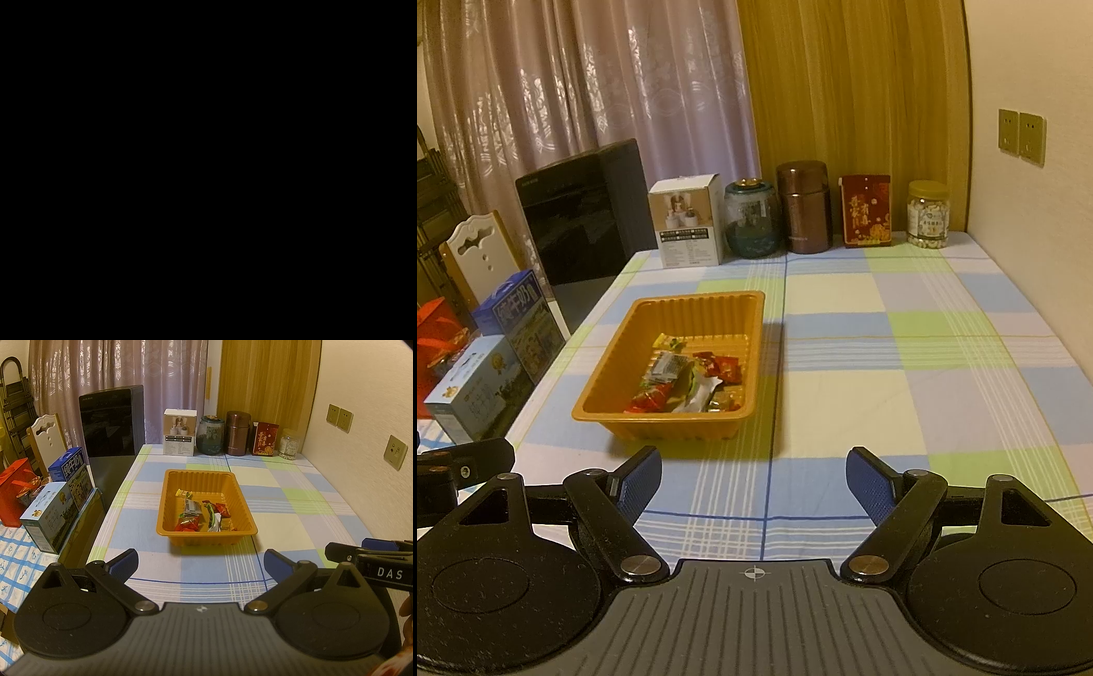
<question>Checking: how far is the checked counter @ (296,505) from my camera right now? Report lengths in inches.</question>
<answer>23.0</answer>
<question>I need to know if point (250,579) is closer than 6.3 inches to the camera.</question>
<answer>No.</answer>
<question>how far between the checked counter @ (296,505) and point (144,374)
Report lengths in inches.</question>
<answer>61.6</answer>
